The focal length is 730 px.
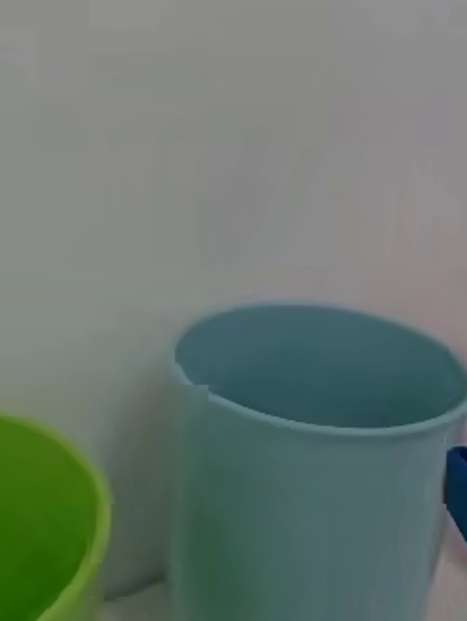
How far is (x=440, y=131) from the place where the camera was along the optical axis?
56.5 cm

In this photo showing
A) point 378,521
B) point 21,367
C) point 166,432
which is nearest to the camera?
point 378,521

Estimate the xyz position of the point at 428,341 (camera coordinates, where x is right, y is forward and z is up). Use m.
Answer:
(0.116, 0.447, -0.018)

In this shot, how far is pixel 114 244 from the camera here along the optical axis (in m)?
0.437

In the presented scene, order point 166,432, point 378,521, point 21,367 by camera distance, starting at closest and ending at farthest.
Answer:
point 378,521, point 21,367, point 166,432

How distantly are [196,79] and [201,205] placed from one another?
7.9 centimetres

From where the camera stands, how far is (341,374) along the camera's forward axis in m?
0.489

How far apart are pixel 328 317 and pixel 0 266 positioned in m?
0.211

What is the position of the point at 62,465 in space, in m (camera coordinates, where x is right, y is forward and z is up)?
(-0.072, 0.305, -0.065)

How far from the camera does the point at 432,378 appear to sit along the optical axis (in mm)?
443

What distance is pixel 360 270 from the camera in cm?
56.5

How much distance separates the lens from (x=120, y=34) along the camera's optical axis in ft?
1.307

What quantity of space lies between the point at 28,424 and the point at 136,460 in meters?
0.193

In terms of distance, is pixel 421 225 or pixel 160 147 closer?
pixel 160 147

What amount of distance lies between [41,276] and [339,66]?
9.64 inches

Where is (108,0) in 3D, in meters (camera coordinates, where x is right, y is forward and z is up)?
(-0.068, 0.389, 0.170)

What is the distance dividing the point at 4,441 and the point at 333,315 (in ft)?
0.780

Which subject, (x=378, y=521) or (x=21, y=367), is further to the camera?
(x=21, y=367)

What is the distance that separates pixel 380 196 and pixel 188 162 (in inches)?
6.75

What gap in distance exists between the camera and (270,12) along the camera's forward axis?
1.473ft

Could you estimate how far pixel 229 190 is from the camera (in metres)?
0.472

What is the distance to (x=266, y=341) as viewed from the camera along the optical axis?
0.485m

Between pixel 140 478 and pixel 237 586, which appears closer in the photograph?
pixel 237 586
